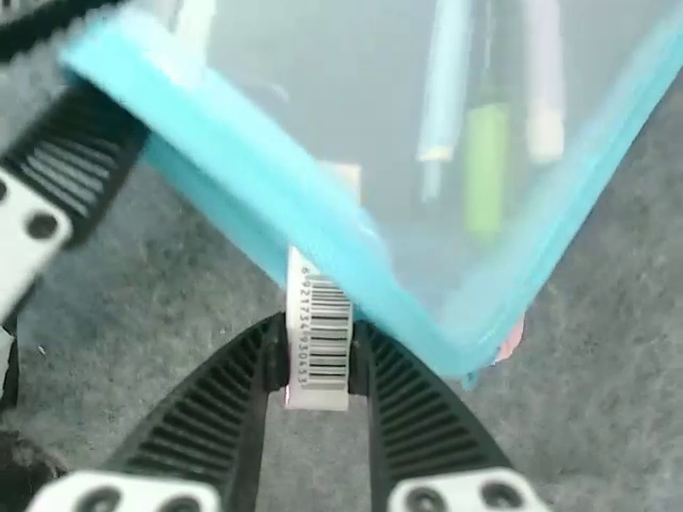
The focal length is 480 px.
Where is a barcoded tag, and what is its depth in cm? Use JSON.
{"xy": [318, 368], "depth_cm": 12.7}
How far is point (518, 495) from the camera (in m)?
0.076
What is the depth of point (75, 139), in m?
0.113
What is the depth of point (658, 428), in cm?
26.7
